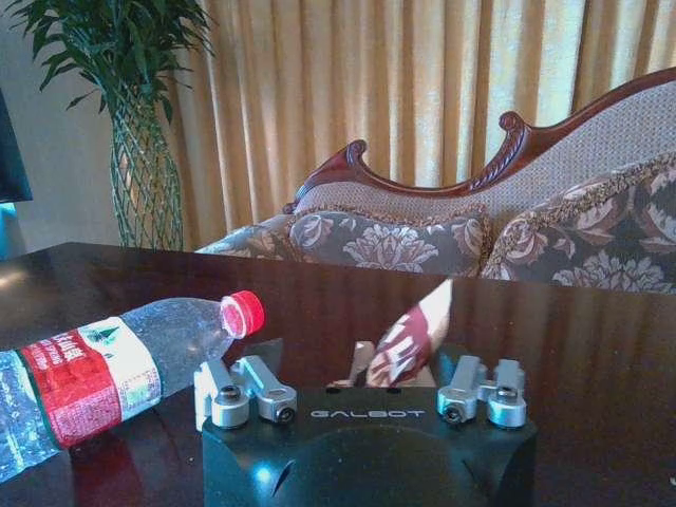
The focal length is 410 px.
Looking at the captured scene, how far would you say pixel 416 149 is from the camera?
2.087 metres

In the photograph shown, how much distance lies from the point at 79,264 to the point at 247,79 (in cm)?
201.4

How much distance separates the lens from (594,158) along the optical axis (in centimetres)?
129.4

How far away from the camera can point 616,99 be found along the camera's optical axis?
1300mm

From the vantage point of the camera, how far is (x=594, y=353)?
0.288 m

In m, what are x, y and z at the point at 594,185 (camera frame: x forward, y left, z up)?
(1.180, -0.750, 0.205)

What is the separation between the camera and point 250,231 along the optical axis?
1.551 m

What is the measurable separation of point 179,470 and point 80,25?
1.968 metres

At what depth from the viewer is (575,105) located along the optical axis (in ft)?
5.707

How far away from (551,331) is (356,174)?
4.575ft

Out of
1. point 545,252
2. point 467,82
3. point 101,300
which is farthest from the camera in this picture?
point 467,82

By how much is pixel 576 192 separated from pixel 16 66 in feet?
8.632

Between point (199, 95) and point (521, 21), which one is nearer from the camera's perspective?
point (521, 21)

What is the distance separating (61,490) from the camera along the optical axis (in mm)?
202

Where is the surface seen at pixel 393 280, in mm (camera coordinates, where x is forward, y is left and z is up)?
(435, -63, -25)

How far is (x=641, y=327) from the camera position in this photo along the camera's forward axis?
31.5 centimetres

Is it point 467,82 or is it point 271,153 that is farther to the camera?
point 271,153

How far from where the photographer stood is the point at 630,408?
234 millimetres

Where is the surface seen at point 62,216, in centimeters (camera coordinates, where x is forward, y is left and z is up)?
(240.0, 158.6, 23.9)

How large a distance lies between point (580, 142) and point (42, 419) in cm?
154.5

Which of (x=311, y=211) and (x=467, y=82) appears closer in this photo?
(x=311, y=211)

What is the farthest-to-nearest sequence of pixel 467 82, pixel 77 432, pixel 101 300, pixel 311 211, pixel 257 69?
1. pixel 257 69
2. pixel 467 82
3. pixel 311 211
4. pixel 101 300
5. pixel 77 432
